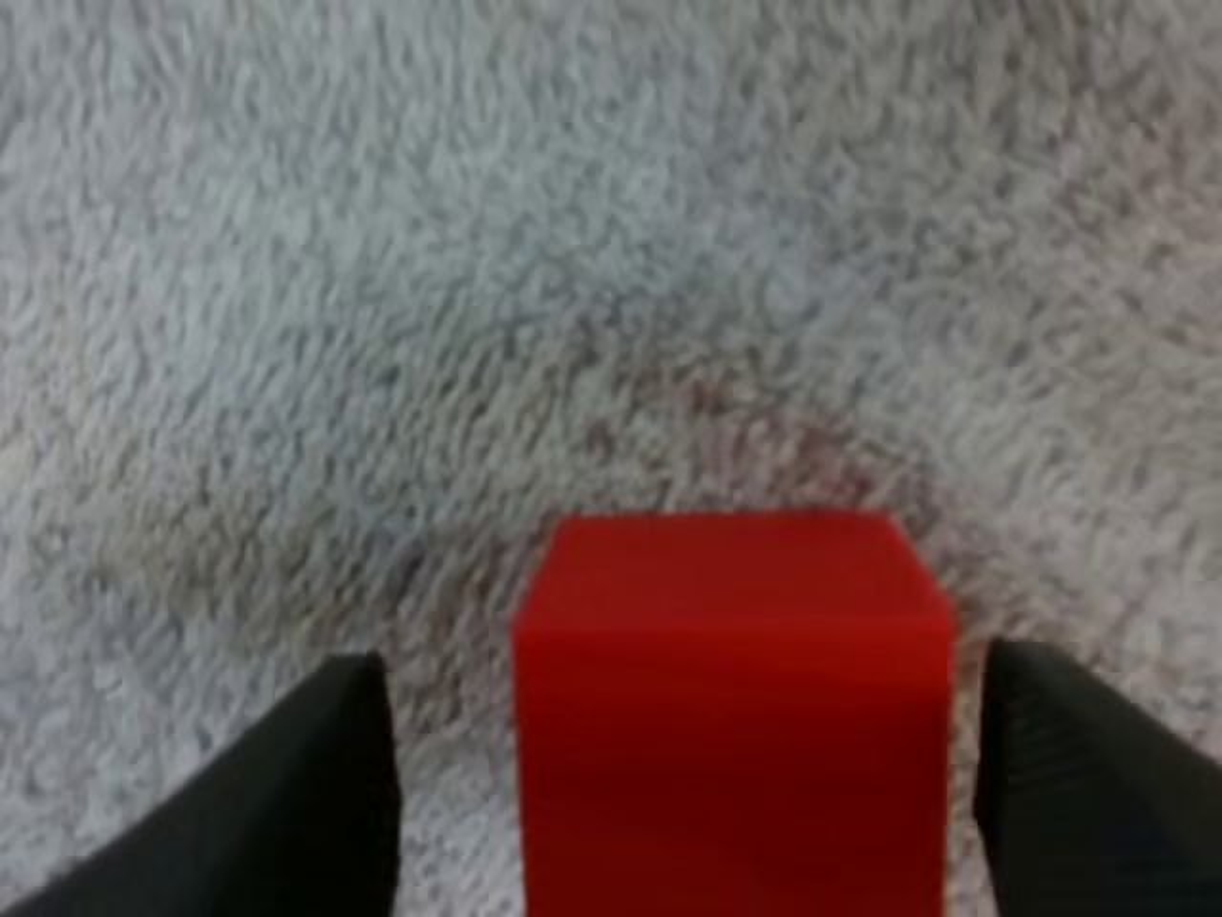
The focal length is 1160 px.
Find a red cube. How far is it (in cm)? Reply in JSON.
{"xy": [732, 679], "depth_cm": 10.4}
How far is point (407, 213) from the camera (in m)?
0.13
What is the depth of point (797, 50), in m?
0.13
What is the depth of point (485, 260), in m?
0.13
